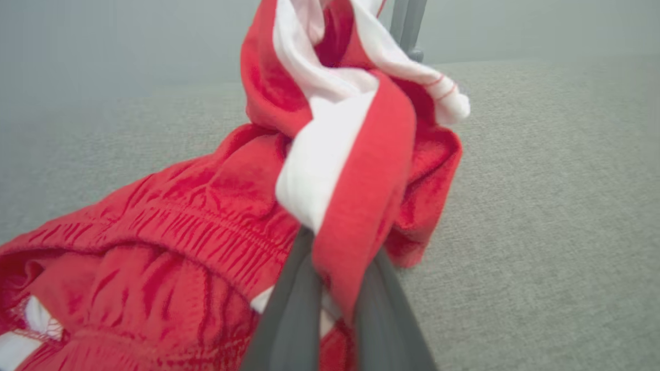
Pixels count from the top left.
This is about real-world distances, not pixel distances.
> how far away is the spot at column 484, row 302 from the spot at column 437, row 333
Straight-line distance, the spot at column 437, row 333 to the spot at column 484, row 302: 1.2 inches.
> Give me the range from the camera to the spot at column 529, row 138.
The camera sees the spot at column 529, row 138 at a depth of 8.3 inches.
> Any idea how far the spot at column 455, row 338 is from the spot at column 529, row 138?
The estimated distance from the spot at column 529, row 138 to the spot at column 455, row 338 is 6.8 inches.
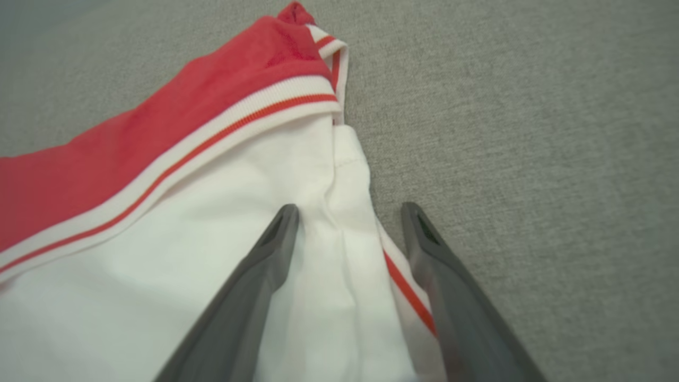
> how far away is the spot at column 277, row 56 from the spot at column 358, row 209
Straight-line distance, the spot at column 358, row 209 to the spot at column 277, row 56: 2.8 inches.
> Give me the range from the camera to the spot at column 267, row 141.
The camera sees the spot at column 267, row 141 at a depth of 4.0 inches.
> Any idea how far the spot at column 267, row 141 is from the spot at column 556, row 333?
The estimated distance from the spot at column 556, row 333 to the spot at column 267, row 141 is 4.6 inches.
